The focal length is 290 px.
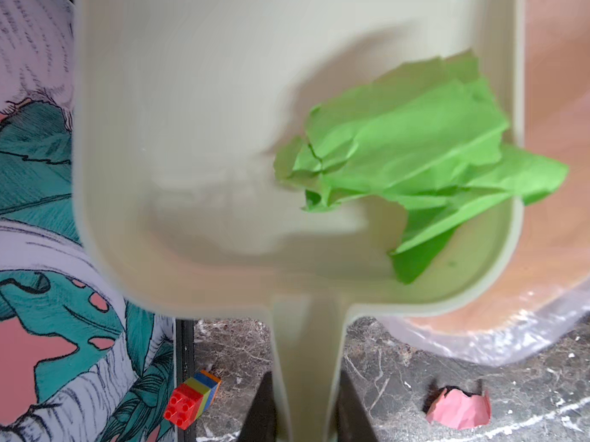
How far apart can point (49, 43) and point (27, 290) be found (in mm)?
247

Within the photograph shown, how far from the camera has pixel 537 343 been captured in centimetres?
10.8

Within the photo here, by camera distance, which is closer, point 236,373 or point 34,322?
point 34,322

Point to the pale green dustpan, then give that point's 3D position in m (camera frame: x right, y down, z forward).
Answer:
[193, 130], at (-0.033, -0.028, 0.096)

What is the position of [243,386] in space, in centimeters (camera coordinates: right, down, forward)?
(-7.0, 21.2, 39.6)

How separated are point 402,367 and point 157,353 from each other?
347 millimetres

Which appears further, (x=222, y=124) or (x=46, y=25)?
(x=46, y=25)

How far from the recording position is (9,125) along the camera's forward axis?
27.5 cm

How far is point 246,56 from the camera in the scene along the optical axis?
0.094 metres

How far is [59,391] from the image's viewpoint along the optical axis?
0.953 ft

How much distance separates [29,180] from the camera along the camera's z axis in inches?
11.27

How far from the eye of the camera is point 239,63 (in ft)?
0.309

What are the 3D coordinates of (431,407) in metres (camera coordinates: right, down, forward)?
(0.166, 0.211, 0.340)

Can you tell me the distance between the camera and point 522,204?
80mm

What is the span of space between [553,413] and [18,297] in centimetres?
56.9

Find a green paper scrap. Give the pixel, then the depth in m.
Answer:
(415,161), 0.077 m

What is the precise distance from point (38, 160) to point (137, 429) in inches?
12.80

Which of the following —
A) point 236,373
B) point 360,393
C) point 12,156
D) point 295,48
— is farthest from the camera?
point 236,373

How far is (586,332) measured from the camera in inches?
12.80
